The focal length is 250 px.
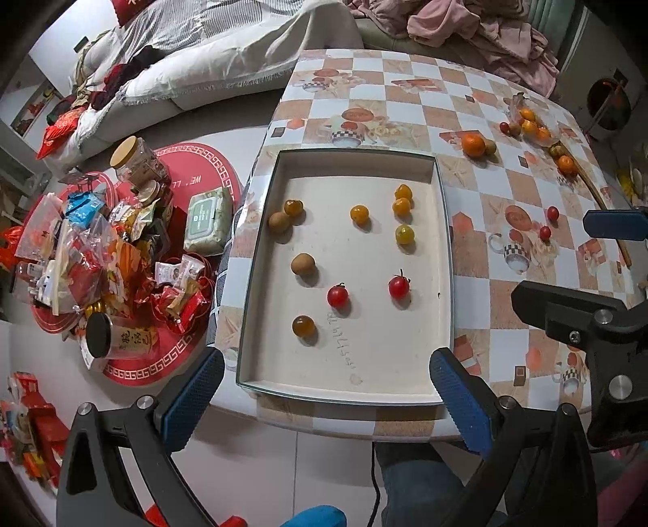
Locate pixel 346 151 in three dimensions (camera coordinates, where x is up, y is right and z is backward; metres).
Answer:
(0.163, 0.026, -0.295)

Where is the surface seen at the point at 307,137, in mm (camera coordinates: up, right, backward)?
(219, -30, -347)

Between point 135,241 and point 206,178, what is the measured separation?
26.1 cm

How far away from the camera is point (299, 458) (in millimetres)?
711

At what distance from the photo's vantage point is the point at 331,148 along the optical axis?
29.5 cm

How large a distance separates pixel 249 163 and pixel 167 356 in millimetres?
891

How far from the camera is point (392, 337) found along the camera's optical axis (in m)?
0.253

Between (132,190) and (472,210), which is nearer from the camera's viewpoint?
(472,210)

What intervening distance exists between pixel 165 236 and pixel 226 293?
315mm

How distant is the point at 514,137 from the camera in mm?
319

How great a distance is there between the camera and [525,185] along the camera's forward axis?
292 mm

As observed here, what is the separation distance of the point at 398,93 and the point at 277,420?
21.91 inches

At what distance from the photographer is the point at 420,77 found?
378 mm

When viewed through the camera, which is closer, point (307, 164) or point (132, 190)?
point (307, 164)

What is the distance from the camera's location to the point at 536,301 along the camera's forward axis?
2.87 inches

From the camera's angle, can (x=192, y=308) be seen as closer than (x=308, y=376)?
No

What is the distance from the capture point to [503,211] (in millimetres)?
285
